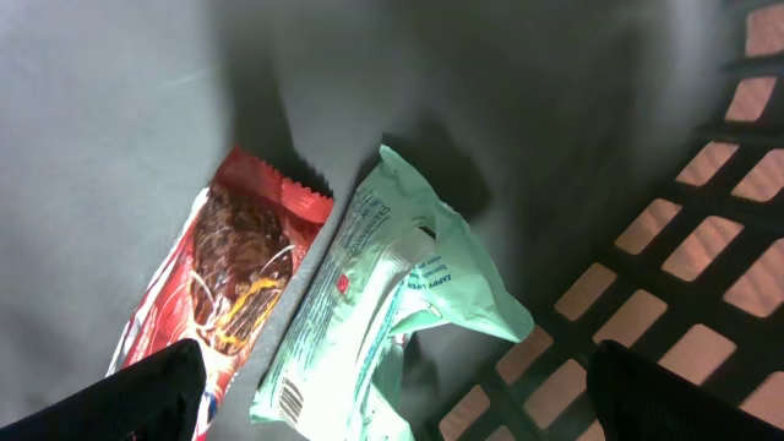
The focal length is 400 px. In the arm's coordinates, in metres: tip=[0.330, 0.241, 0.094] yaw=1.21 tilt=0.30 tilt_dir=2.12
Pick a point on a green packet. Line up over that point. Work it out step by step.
Green packet: at (404, 282)
Where the gripper would land: (374, 309)
Error right in the image ≈ 0.009 m
Error up in the image ≈ 0.010 m
Image right, in the arm's axes = (cos(yaw), sin(yaw)) = (cos(1.21), sin(1.21)) = (0.353, 0.936)
Image up, in the arm's axes = (-sin(yaw), cos(yaw)) = (-0.936, 0.353)
Move = error right × image right + error up × image up = 0.009 × (0.353, 0.936) + 0.010 × (-0.936, 0.353) = (-0.006, 0.012) m
Goal = tip + move = (0.330, 0.241) + (-0.006, 0.012) = (0.324, 0.253) m
Distance to move = √((-0.006)² + 0.012²) = 0.013 m
Lined up to begin with (within 0.02 m)? 0.013 < 0.02, so yes
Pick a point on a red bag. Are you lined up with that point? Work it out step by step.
Red bag: at (257, 218)
Where the gripper would land: (374, 309)
Error right in the image ≈ -0.036 m
Error up in the image ≈ 0.025 m
Image right, in the arm's axes = (cos(yaw), sin(yaw)) = (cos(1.21), sin(1.21)) = (0.353, 0.936)
Image up, in the arm's axes = (-sin(yaw), cos(yaw)) = (-0.936, 0.353)
Move = error right × image right + error up × image up = -0.036 × (0.353, 0.936) + 0.025 × (-0.936, 0.353) = (-0.036, -0.025) m
Goal = tip + move = (0.330, 0.241) + (-0.036, -0.025) = (0.294, 0.216) m
Distance to move = √((-0.036)² + (-0.025)²) = 0.044 m
Lined up (within 0.02 m)? 0.044 ≥ 0.02, so no
